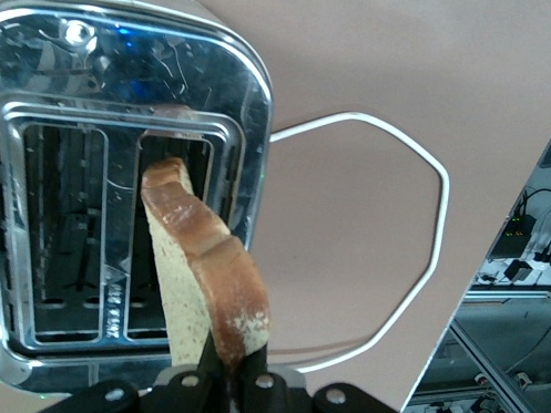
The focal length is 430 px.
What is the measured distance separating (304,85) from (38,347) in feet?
1.001

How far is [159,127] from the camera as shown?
209 mm

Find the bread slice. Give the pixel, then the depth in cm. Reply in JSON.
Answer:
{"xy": [202, 258], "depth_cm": 14.1}

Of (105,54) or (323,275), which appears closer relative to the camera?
(105,54)

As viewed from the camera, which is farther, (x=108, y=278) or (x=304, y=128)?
(x=304, y=128)

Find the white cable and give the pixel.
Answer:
(437, 241)

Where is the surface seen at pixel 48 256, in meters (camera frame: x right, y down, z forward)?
(-0.126, 0.028, 0.236)

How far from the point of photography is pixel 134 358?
0.909 feet

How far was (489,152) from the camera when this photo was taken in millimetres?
513

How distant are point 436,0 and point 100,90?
346mm

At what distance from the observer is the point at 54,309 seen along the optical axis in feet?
0.833

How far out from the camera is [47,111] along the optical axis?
190 millimetres

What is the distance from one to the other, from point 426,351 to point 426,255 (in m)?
0.198

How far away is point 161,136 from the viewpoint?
0.695ft

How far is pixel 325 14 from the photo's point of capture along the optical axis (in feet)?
1.251

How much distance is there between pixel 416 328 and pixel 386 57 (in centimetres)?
41.0

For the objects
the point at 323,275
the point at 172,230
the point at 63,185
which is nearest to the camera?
the point at 172,230

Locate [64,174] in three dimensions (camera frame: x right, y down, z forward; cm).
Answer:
(-10.7, -1.6, 21.5)

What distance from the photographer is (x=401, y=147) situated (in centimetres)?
47.5
